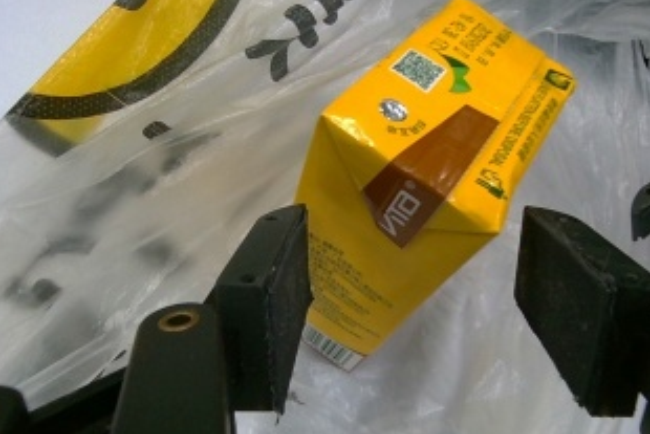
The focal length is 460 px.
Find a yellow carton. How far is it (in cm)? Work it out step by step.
Pixel: (428, 135)
Edges: (338, 101), (478, 248)
Apparent size = √((478 − 338)² + (248 − 101)²) = 203 px
Real size ≈ 3.9 cm
Distance = focal length × real size / apparent size = 460 × 3.9 / 203 = 8.8 cm
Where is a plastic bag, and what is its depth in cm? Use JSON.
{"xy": [76, 240], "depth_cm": 13.1}
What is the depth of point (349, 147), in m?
0.088
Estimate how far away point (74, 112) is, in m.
0.125
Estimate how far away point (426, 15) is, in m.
0.165
